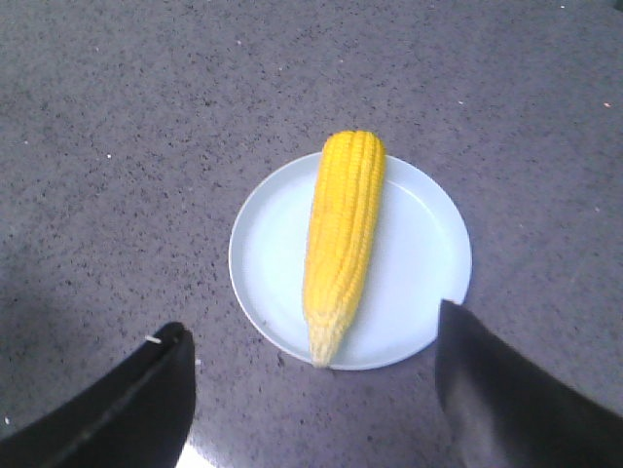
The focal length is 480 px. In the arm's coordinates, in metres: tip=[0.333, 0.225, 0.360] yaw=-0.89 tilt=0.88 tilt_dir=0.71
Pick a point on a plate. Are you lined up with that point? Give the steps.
Plate: at (421, 260)
Where the gripper would land if lowered straight down: (335, 449)
Error right in the picture ≈ 0.072 m
Error up in the picture ≈ 0.131 m
Picture right, in the arm's axes = (cos(yaw), sin(yaw)) = (cos(-0.89), sin(-0.89)) = (0.629, -0.777)
Picture up, in the arm's axes = (-sin(yaw), cos(yaw)) = (0.777, 0.629)
Move = error right × picture right + error up × picture up = 0.072 × (0.629, -0.777) + 0.131 × (0.777, 0.629) = (0.147, 0.026) m
Goal = tip + move = (0.333, 0.225) + (0.147, 0.026) = (0.480, 0.251) m
Distance to move = √(0.147² + 0.026²) = 0.149 m
Lined up (within 0.02 m)? 0.149 ≥ 0.02, so no
